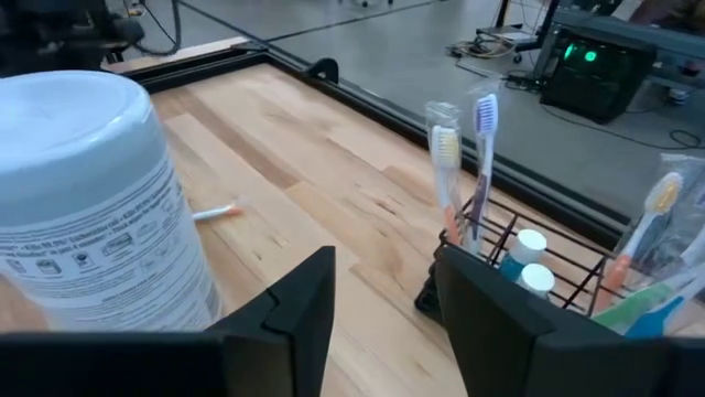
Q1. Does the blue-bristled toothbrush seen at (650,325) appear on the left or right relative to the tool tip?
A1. right

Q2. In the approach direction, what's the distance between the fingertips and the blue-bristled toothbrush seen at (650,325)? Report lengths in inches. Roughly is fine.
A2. 3 inches

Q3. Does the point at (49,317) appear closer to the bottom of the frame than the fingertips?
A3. yes

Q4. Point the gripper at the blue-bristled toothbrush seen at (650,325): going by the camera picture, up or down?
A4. down

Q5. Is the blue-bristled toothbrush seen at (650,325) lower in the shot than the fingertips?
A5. yes

